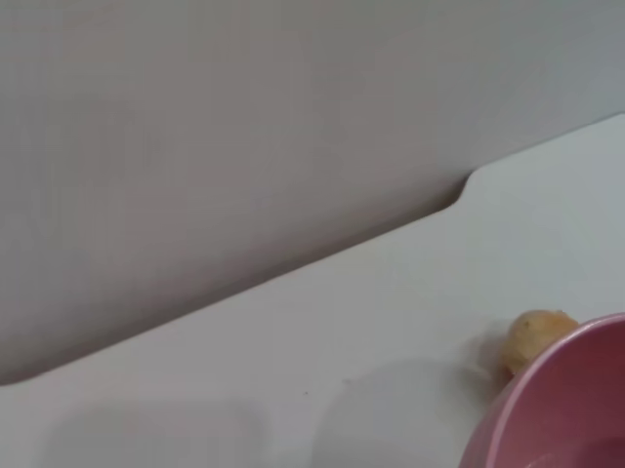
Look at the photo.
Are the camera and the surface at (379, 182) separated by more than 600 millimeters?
No
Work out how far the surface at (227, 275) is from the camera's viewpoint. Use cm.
38.6 centimeters
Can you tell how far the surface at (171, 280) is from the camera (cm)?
35.7 centimeters
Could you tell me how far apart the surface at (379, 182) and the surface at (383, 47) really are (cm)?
11.4 centimeters
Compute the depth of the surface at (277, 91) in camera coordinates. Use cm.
29.2 centimeters
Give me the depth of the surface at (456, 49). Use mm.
346 millimeters
